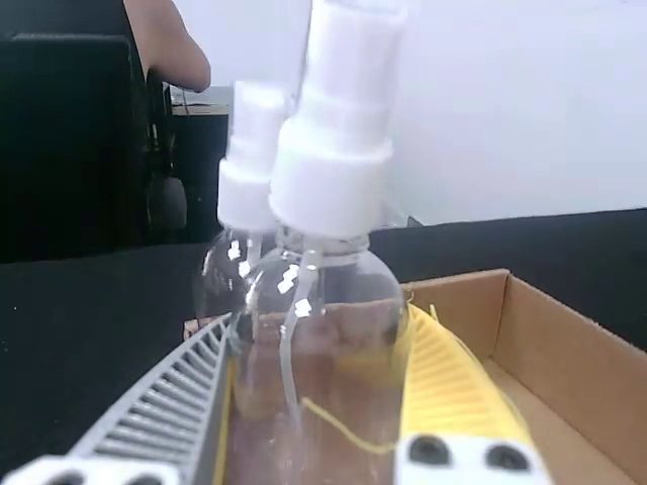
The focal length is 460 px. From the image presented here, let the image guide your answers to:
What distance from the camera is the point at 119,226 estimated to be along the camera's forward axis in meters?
0.634

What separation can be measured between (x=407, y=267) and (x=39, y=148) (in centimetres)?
42.8

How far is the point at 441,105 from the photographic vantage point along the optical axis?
1308 mm

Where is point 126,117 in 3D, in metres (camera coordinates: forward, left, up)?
(0.542, 0.217, 0.140)

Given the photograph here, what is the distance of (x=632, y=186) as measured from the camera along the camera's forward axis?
0.770 metres

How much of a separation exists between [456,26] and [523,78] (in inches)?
11.77

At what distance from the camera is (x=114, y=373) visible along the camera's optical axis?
242 mm

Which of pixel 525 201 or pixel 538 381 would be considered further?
pixel 525 201

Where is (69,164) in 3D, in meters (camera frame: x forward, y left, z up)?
(0.547, 0.287, 0.086)

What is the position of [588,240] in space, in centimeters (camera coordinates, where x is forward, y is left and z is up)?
(44.4, -26.7, -0.4)

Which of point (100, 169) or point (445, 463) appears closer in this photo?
point (445, 463)

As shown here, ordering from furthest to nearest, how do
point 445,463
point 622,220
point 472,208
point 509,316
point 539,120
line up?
point 472,208
point 539,120
point 622,220
point 509,316
point 445,463

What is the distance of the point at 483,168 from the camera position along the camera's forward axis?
3.769 feet

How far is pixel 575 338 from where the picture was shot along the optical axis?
0.668 ft

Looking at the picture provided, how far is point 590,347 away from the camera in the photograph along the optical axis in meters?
0.197

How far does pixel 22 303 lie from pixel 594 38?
0.951m

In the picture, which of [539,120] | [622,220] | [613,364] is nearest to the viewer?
[613,364]

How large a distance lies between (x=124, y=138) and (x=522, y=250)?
45.9 cm

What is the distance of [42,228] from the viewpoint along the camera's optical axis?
58.7cm

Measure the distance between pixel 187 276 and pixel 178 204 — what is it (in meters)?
0.651

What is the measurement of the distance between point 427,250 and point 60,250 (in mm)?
488

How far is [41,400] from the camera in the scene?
0.727 ft

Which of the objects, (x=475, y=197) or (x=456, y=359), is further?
(x=475, y=197)
